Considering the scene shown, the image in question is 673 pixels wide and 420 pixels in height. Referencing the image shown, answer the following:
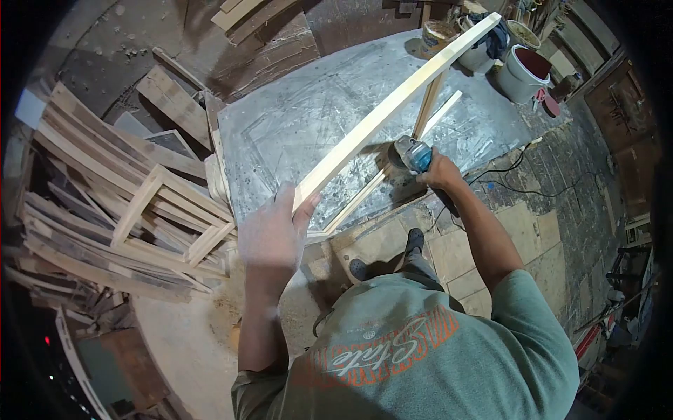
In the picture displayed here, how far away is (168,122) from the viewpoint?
709 millimetres

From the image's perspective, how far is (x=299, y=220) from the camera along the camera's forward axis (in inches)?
10.03

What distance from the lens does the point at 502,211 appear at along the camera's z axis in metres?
1.166

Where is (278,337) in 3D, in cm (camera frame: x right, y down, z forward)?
(-8.4, 18.1, 27.2)

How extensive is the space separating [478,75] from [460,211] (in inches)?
25.16

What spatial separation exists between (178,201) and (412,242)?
1202mm

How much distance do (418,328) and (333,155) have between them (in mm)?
226

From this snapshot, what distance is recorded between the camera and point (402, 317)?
0.836 ft

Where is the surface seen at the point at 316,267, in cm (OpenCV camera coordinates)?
(-11.6, 33.0, 128.6)

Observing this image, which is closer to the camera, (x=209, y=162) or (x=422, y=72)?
(x=422, y=72)

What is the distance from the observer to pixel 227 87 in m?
0.851

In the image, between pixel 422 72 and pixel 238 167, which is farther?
pixel 238 167

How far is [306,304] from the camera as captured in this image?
103.1 centimetres

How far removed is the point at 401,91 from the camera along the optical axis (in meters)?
0.243

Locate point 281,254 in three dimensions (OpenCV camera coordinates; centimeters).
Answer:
(-5.9, 4.5, 22.9)

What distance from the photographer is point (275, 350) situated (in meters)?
0.264

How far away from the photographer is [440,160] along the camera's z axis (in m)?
0.445

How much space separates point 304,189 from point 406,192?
43.1 cm

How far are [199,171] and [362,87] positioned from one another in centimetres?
81.5

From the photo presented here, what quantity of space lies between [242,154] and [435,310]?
73.4 centimetres
